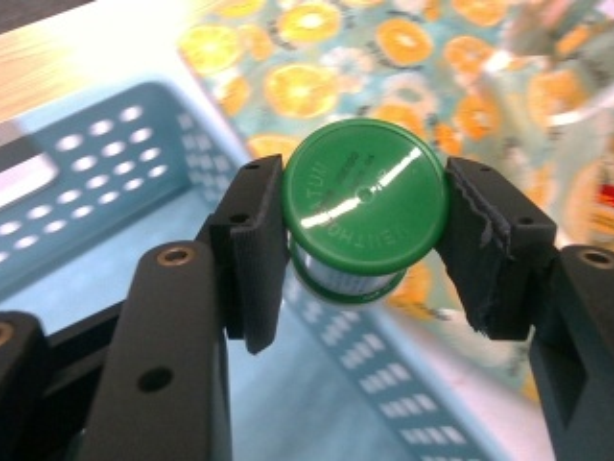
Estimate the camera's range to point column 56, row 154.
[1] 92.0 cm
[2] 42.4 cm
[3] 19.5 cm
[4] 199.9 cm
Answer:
[3] 19.5 cm
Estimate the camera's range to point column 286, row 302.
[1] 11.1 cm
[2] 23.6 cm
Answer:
[2] 23.6 cm
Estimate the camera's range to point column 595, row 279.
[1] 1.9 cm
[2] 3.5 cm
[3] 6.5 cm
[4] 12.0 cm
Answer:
[3] 6.5 cm
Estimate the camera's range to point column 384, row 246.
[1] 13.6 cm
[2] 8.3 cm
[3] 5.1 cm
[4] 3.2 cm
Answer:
[2] 8.3 cm
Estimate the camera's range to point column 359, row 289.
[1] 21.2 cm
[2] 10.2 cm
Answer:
[2] 10.2 cm
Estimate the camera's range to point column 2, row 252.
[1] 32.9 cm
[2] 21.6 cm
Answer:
[2] 21.6 cm
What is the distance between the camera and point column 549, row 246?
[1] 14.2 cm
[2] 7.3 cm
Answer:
[2] 7.3 cm
